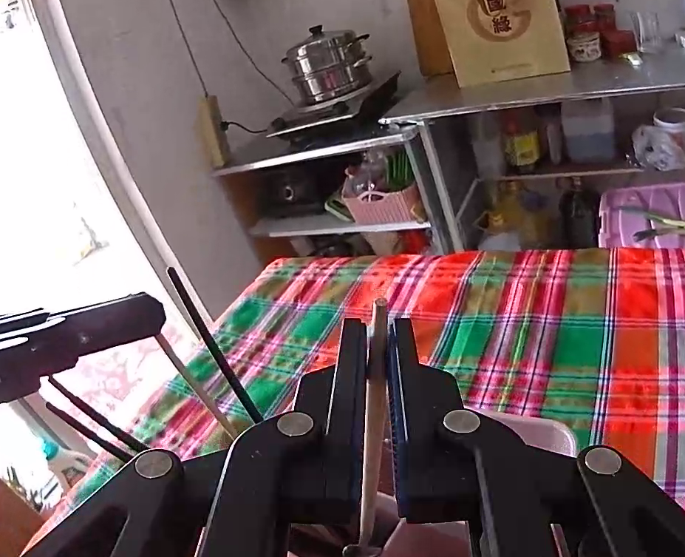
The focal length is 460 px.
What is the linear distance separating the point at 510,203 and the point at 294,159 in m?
0.715

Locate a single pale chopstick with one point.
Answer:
(376, 433)

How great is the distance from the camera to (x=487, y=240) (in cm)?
138.2

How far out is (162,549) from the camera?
5.9cm

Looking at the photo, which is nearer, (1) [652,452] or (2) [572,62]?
(1) [652,452]

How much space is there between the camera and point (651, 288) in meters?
0.364

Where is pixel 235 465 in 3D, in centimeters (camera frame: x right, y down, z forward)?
(-1.8, 3.2, 7.1)

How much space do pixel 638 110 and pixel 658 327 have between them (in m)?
1.116

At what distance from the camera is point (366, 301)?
0.533m

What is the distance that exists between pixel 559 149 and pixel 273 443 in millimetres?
1411

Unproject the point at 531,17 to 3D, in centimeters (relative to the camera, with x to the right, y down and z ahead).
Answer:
(46.9, -63.9, 92.3)

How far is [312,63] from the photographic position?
122.9cm

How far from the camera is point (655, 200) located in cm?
104.3

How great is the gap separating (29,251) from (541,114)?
131.90 inches

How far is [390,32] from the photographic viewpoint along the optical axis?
1376mm

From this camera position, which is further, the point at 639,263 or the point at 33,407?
the point at 33,407

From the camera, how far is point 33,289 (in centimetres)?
281.3

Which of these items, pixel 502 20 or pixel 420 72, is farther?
pixel 420 72
